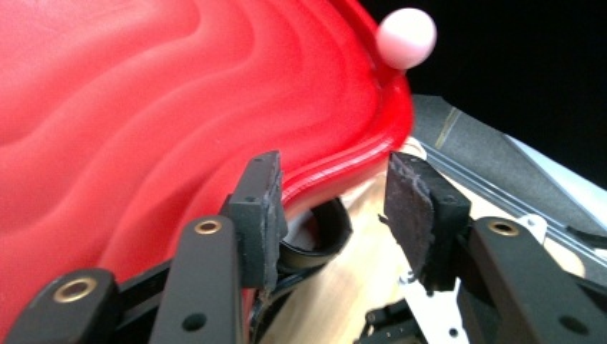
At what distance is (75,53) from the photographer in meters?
0.12

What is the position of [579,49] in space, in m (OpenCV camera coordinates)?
(0.847, -0.377, 0.949)

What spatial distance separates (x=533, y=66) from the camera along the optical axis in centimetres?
106.5

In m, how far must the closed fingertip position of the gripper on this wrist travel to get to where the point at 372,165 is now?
0.05

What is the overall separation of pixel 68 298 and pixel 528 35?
1.32 m

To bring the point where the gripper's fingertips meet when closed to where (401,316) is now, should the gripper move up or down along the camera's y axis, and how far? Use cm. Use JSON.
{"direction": "down", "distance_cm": 10.1}

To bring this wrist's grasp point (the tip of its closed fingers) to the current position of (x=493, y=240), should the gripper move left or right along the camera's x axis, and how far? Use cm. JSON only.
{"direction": "right", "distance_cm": 3.1}

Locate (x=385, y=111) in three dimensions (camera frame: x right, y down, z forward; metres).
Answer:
(0.048, -0.036, 0.181)

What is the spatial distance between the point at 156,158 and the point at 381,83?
13.8cm

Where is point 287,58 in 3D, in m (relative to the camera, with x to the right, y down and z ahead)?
(-0.009, -0.060, 0.164)

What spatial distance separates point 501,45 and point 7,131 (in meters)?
1.33

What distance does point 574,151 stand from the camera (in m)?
1.18

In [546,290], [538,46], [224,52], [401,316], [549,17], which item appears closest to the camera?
[546,290]

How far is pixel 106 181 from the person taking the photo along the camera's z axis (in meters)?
0.11

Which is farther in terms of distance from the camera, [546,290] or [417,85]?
[417,85]

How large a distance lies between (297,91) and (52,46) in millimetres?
102

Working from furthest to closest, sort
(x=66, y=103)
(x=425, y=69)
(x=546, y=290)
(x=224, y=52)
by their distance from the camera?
(x=425, y=69)
(x=224, y=52)
(x=66, y=103)
(x=546, y=290)

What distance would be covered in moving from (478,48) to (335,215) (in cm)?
116.0

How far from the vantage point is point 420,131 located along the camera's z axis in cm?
149.8

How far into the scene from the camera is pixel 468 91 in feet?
4.25

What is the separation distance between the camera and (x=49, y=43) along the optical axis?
0.368 feet

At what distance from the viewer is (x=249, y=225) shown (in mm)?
76

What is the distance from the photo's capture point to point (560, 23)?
932mm

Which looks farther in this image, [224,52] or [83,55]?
[224,52]

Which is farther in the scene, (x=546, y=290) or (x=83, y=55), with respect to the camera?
(x=83, y=55)

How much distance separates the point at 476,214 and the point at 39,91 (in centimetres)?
57.3

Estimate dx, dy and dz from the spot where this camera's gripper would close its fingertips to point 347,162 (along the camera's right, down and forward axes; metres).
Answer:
(0.011, -0.012, 0.032)
